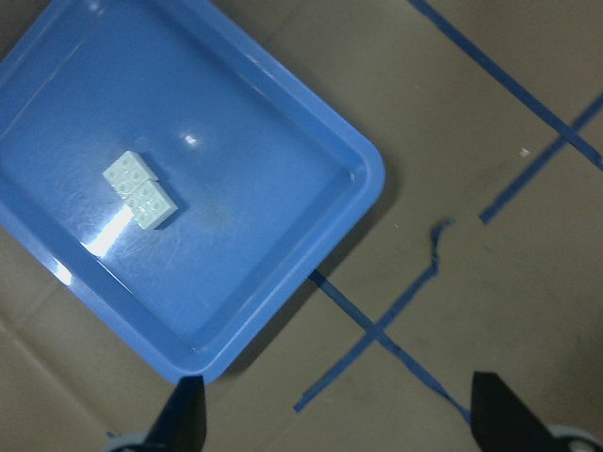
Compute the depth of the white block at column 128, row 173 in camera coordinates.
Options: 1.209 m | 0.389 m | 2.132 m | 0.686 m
0.389 m
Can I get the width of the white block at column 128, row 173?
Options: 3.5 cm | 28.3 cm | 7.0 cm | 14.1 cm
3.5 cm
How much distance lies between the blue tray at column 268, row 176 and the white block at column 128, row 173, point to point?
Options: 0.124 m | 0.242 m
0.124 m
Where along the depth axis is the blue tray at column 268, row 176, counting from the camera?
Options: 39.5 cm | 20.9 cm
39.5 cm
